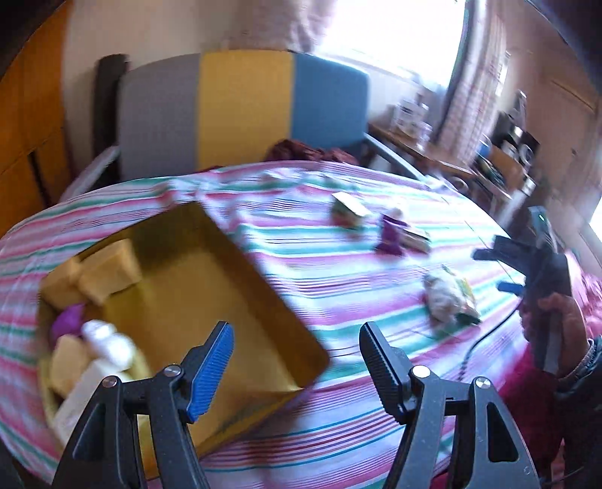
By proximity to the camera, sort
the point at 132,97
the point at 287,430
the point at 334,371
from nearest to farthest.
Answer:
1. the point at 287,430
2. the point at 334,371
3. the point at 132,97

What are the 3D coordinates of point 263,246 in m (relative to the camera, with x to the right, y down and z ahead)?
(-0.045, -0.023, 0.316)

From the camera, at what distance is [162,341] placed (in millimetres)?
210

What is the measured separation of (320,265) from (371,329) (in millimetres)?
220

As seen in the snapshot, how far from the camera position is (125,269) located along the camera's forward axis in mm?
225

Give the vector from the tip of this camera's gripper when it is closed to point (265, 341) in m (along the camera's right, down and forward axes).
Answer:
(-0.032, 0.048, 0.101)

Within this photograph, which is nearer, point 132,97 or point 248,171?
point 248,171

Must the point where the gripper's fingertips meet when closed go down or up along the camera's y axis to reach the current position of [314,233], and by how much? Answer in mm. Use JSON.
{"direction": "up", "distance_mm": 83}

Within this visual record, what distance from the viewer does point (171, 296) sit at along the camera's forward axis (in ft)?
0.819

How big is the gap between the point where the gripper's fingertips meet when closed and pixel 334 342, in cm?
12.6

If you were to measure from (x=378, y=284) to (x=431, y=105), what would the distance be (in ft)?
5.381

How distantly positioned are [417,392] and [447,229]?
0.532 metres

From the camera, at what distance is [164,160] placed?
0.782m

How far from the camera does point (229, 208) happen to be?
37.9cm

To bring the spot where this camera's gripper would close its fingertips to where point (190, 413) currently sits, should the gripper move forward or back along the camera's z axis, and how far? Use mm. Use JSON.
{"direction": "back", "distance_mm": 72}

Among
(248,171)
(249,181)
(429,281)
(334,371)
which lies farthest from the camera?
(248,171)

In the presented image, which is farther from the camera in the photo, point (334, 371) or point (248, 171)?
point (248, 171)

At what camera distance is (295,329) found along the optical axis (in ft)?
0.688

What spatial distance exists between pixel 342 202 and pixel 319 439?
1.184 feet

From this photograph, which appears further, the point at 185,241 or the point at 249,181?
the point at 249,181

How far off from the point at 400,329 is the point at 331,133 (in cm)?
91.5

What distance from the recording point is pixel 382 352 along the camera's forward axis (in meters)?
0.088

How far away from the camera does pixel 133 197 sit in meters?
0.379

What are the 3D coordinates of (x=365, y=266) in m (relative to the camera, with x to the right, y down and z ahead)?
(0.104, 0.005, 0.336)

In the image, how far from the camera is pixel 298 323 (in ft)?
0.659

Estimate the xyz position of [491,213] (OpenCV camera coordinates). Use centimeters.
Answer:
(175.9, -44.1, 149.3)

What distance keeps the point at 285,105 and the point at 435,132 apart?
117.1 cm
